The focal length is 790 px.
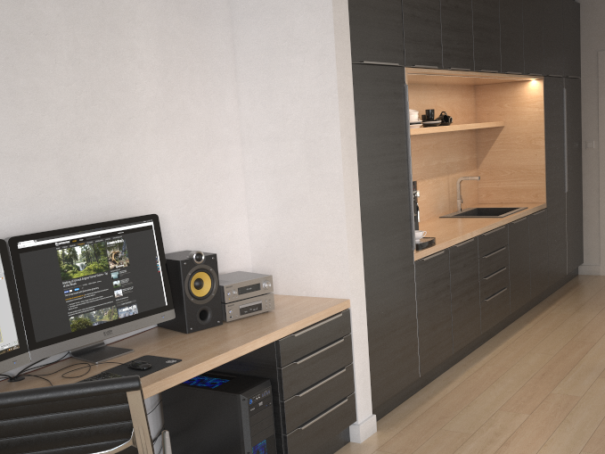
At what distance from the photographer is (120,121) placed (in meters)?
3.44

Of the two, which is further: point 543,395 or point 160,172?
point 543,395

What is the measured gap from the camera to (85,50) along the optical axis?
328 centimetres

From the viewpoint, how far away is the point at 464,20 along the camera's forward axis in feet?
16.8

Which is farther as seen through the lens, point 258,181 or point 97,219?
point 258,181

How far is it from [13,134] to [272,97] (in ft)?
4.63

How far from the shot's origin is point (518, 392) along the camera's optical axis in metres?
4.56

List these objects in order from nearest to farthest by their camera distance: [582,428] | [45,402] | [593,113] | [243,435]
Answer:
1. [45,402]
2. [243,435]
3. [582,428]
4. [593,113]

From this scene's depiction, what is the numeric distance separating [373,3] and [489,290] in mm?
2373

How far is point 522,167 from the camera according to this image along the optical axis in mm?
6746

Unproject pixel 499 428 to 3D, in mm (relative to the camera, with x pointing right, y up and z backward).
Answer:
(1022, -1044, -4050)

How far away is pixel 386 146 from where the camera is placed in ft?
13.9

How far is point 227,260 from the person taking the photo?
4.06m

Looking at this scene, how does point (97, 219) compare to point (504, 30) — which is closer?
point (97, 219)

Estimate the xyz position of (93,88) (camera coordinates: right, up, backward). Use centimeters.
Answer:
(-87, 57, -331)

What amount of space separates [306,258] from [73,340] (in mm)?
1373

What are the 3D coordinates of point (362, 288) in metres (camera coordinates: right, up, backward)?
(0.30, -0.31, -4.01)

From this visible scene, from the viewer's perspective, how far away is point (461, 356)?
17.3 feet

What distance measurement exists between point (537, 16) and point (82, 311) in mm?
4760

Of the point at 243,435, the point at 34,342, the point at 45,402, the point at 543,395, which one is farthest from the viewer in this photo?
the point at 543,395

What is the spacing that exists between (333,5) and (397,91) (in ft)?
2.46

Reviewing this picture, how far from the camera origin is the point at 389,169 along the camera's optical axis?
4.26 m

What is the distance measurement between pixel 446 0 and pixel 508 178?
2355 millimetres
